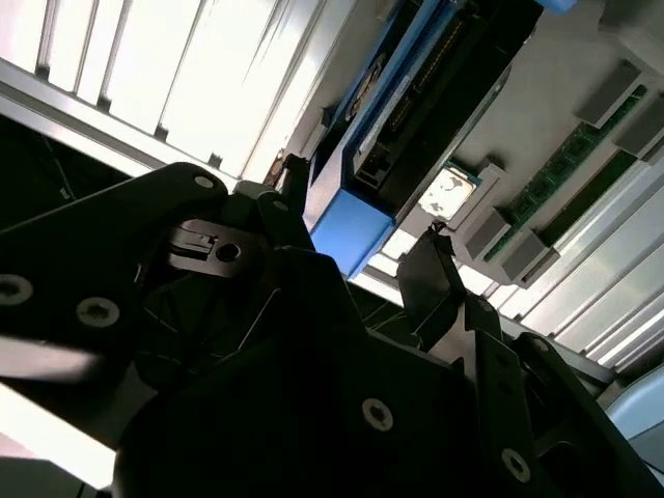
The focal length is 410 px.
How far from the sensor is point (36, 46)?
25.0 cm

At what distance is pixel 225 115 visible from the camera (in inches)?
10.60

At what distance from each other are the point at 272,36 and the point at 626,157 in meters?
0.24

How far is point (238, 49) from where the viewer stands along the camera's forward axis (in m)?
0.25

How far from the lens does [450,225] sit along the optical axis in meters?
0.29

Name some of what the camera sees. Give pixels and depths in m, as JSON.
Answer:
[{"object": "disk", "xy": [416, 114], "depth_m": 0.118}]

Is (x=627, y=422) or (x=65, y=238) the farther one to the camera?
(x=627, y=422)

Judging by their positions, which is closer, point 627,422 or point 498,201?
point 498,201

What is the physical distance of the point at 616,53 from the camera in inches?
9.37

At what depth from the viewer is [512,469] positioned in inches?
2.60

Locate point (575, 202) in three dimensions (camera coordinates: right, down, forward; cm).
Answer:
(17.0, -3.1, 28.2)

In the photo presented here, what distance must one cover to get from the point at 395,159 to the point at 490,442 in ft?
0.27

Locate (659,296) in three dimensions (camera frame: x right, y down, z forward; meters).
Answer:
(0.271, 0.041, 0.335)

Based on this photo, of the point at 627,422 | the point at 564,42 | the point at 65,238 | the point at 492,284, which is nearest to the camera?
the point at 65,238

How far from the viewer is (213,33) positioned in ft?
0.80

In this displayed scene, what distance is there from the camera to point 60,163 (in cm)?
113.1

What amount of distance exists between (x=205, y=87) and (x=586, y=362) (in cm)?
39.5

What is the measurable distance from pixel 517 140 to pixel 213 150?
7.96 inches
